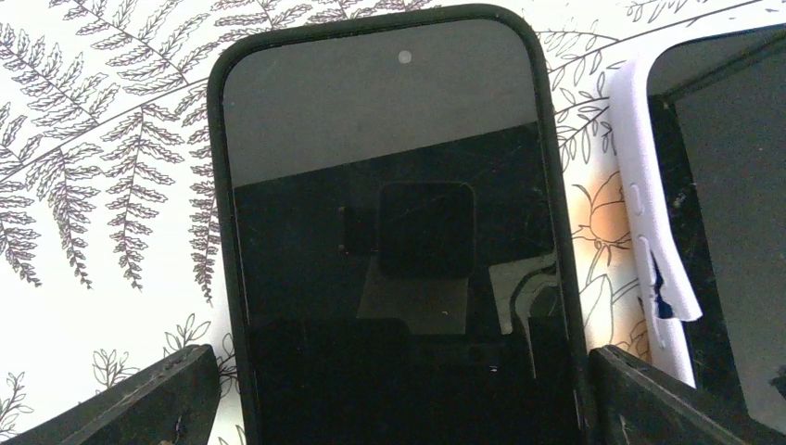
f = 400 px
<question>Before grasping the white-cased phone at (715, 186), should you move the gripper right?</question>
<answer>Yes.</answer>
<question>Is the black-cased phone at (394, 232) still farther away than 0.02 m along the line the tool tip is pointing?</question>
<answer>No.</answer>
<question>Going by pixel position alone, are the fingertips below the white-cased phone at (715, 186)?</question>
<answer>Yes.</answer>
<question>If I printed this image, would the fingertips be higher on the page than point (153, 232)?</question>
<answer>No.</answer>
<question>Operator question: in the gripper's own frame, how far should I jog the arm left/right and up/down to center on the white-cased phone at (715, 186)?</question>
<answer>Right 68 mm / up 42 mm.</answer>
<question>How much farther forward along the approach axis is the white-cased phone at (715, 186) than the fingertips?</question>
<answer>About 11 mm.</answer>
